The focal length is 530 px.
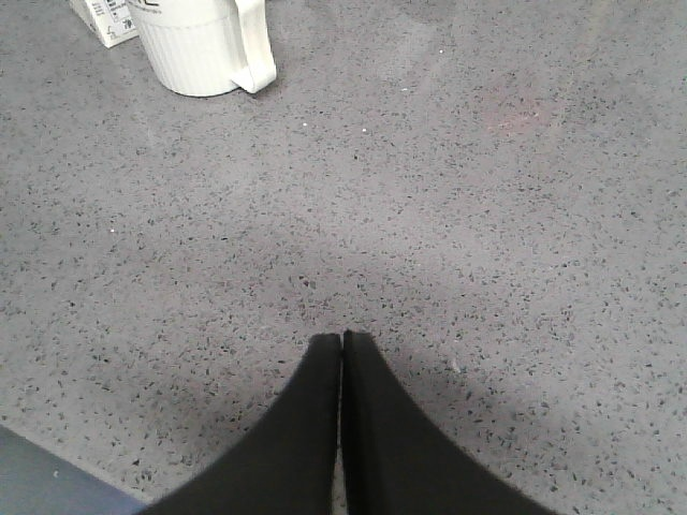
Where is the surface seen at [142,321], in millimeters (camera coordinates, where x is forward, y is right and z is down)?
(266, -99, 38)

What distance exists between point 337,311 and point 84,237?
14.8cm

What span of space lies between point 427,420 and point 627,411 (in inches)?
7.67

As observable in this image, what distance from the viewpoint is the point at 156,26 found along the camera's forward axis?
0.320 metres

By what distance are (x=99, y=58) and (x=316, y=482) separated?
39.7cm

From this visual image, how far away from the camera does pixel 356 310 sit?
0.867 feet

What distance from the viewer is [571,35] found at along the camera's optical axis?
0.387 metres

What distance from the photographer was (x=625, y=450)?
22.1cm

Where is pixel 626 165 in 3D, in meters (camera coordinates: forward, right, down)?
(0.312, 0.167, -0.046)

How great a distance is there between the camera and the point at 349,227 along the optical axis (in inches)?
11.53

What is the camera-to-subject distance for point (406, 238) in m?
0.288

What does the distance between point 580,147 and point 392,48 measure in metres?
0.151

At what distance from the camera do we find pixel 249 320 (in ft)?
0.866

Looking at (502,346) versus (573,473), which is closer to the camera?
(573,473)

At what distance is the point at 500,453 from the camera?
22.2 centimetres

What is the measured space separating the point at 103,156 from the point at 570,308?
281 millimetres

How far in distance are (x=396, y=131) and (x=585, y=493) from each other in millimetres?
218

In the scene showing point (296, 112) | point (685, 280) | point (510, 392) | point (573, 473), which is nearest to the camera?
point (573, 473)

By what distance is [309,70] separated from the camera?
1.226ft

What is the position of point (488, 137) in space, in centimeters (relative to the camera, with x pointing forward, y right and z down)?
(32.8, 9.2, -6.6)

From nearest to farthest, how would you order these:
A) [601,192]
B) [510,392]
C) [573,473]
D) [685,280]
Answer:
[573,473]
[510,392]
[685,280]
[601,192]

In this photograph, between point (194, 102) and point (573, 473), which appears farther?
point (194, 102)

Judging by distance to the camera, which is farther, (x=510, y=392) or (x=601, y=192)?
(x=601, y=192)
